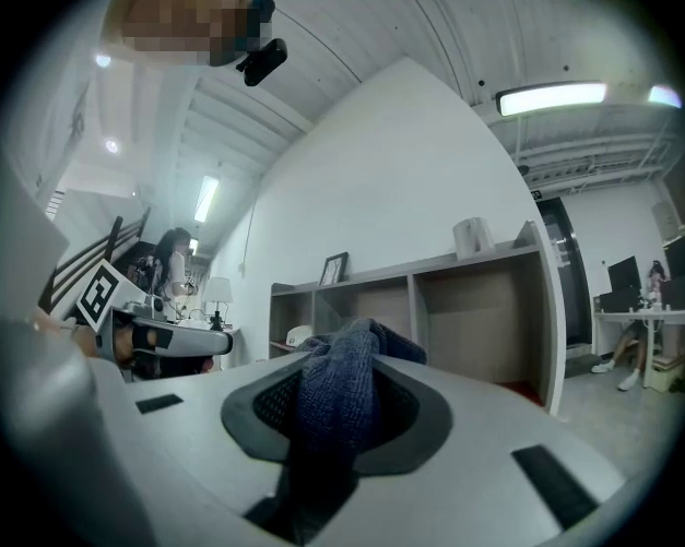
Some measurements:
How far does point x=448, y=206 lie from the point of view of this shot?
About 0.420 metres
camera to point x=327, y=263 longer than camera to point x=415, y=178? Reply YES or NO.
YES
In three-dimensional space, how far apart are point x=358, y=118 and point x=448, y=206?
About 0.870 metres
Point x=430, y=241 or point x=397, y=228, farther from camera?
Point x=397, y=228
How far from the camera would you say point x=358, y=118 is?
About 0.791 metres
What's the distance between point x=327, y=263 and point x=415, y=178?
About 0.474 metres
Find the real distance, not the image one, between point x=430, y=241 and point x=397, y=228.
About 0.124 metres
